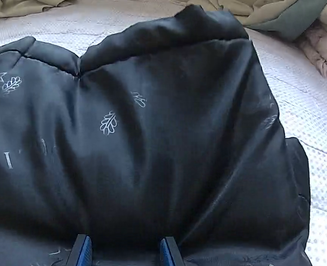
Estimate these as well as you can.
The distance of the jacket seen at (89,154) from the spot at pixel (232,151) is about 8 cm.
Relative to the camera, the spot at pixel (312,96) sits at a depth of 34 cm.
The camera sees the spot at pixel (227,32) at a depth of 15 cm.
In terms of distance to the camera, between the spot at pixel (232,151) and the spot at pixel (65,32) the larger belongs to the spot at pixel (65,32).
